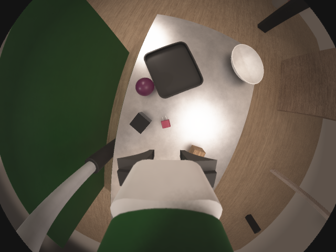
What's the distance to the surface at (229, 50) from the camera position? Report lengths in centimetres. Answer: 38.1 centimetres
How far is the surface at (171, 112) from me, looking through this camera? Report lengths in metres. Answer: 0.432 metres
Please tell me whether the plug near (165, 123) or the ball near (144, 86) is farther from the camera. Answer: the plug
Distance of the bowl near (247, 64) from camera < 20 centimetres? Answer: no
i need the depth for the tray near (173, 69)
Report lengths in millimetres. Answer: 399 millimetres
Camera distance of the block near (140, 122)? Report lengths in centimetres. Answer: 38.5 centimetres
